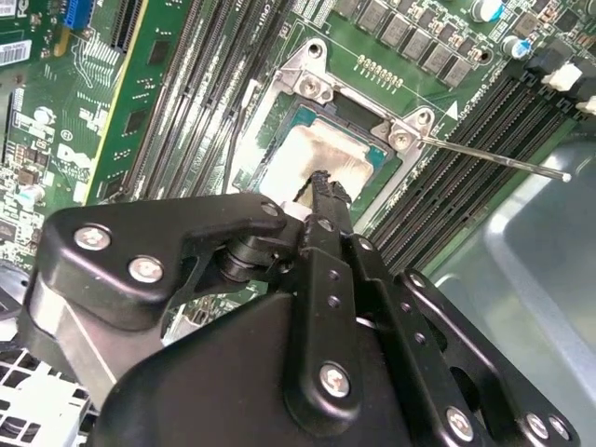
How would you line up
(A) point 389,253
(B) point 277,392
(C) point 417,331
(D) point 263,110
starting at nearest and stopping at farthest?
(B) point 277,392, (C) point 417,331, (D) point 263,110, (A) point 389,253

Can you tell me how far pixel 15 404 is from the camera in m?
0.221

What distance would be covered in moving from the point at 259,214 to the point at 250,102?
0.072 meters

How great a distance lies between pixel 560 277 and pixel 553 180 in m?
0.050

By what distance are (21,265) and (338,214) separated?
0.193m

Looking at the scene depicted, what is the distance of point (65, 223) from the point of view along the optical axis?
0.068 metres

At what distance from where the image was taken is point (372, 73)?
15.3 centimetres

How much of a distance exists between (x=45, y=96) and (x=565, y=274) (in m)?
0.231

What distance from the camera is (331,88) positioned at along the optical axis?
0.501 feet

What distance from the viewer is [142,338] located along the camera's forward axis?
67 mm

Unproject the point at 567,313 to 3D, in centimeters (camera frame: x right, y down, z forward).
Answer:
(10.2, 3.5, 13.8)

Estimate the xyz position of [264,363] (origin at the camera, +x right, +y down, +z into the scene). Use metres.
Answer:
(-0.006, 0.025, 0.066)

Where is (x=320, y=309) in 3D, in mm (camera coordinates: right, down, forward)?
(5, 18, 77)

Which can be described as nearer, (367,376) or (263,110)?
(367,376)

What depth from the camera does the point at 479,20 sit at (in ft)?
0.460

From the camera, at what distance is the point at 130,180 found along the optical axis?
0.176m

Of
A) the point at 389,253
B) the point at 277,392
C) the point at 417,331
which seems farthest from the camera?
the point at 389,253

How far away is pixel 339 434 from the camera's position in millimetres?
60

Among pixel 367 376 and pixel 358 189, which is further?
pixel 358 189

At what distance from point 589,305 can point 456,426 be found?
103 millimetres

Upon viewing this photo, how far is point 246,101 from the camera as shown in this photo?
0.160 m

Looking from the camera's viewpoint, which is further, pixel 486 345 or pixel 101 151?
pixel 101 151

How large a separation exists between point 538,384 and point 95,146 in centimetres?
21.1
